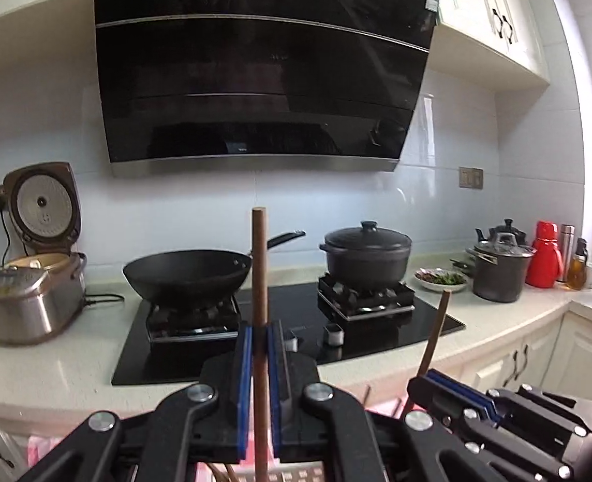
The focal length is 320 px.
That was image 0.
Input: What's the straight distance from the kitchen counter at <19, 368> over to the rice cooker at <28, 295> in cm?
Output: approx. 16.8 centimetres
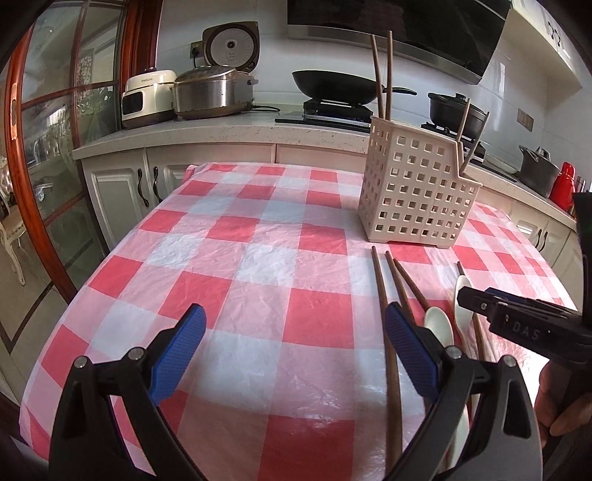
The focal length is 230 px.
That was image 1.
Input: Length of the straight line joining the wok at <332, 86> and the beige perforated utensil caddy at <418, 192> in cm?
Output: approx. 51.5 centimetres
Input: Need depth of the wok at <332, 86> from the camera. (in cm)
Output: approx. 55.2 centimetres
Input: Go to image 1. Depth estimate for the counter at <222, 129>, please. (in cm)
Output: approx. 45.4 centimetres
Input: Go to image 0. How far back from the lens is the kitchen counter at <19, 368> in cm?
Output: approx. 44.4 centimetres
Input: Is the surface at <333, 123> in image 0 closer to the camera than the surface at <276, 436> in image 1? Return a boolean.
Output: false
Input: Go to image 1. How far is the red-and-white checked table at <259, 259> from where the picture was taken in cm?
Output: approx. 23.9 centimetres
